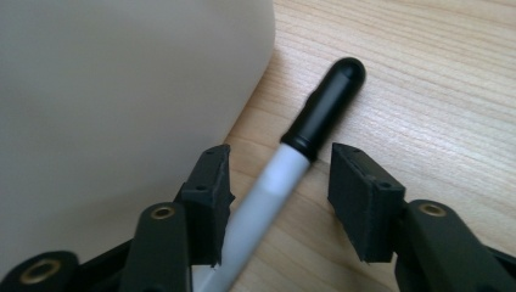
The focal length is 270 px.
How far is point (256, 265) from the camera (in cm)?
10.5
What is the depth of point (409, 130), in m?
0.11
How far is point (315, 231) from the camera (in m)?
0.10
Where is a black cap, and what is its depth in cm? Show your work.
Pixel: (329, 104)
Edge pixels: (297, 150), (356, 59)
Apparent size = sqrt((356 - 297)^2 + (150 - 59)^2) = 108 px
Actual size ≈ 3.8 cm
Depth = focal length * actual size / apparent size = 270 * 3.8 / 108 = 9.5 cm
